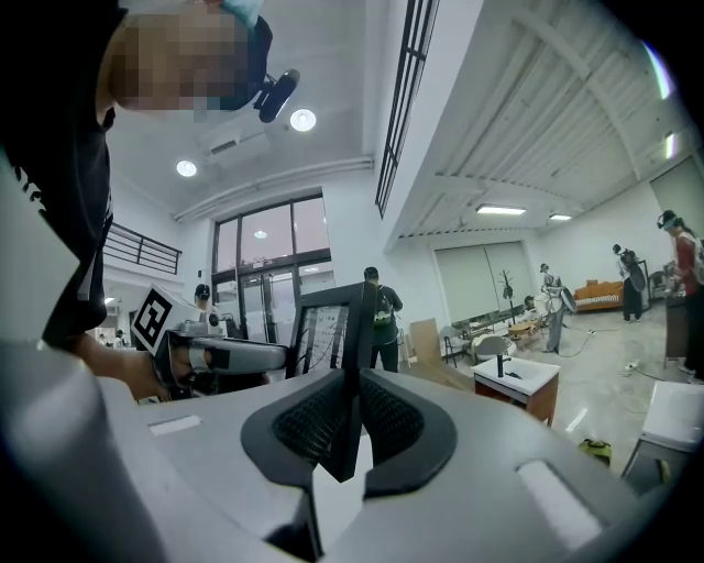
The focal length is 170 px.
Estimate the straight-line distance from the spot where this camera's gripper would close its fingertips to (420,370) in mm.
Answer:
3078

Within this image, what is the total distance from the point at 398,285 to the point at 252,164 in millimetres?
4940

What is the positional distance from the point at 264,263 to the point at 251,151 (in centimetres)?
279.1

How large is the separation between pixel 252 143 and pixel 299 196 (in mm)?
1783

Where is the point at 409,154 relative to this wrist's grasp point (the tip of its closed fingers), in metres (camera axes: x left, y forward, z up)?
(-0.599, 1.341, 1.442)

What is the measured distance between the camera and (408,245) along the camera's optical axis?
369.7 centimetres

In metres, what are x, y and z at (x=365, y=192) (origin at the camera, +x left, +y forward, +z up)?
(-0.303, 3.909, 2.356)

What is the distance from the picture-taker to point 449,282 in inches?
144.59

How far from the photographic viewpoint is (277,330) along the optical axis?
3.662 m

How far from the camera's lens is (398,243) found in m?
3.701

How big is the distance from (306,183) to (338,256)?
7.377ft

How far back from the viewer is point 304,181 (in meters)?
3.884

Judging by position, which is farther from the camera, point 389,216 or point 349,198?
point 349,198

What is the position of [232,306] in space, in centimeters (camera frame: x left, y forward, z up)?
(313.1, 374.0, -53.6)

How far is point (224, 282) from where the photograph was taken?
12.626ft

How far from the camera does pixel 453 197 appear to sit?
2.235m

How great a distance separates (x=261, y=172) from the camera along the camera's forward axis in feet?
11.848

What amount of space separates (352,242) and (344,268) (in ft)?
2.112

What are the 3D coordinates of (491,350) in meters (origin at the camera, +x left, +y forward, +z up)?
(-1.832, 1.769, -0.865)

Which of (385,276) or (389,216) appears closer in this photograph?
(389,216)

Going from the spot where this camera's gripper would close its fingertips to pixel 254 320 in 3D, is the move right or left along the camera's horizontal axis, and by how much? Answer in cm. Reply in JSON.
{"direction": "left", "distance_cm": 242.2}

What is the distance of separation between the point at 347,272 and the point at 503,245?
15.076 ft

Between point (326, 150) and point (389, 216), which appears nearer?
point (389, 216)

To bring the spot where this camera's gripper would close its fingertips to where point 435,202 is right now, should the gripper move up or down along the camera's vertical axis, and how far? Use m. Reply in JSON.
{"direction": "up", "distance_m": 1.388}

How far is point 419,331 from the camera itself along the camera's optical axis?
3.323 meters
